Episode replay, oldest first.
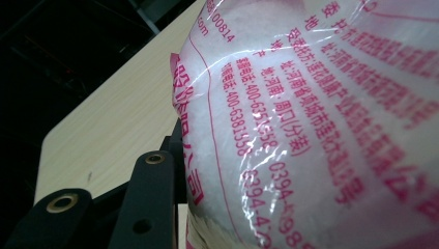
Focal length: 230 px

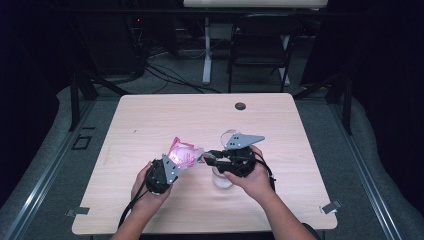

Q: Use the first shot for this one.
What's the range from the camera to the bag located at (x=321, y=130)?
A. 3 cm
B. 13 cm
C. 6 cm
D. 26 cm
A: C. 6 cm
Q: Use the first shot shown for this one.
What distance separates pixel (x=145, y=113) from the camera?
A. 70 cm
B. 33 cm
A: B. 33 cm
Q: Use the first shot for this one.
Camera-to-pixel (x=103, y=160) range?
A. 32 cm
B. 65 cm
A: A. 32 cm
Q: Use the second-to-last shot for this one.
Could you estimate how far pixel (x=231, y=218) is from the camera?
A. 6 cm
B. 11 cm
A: A. 6 cm
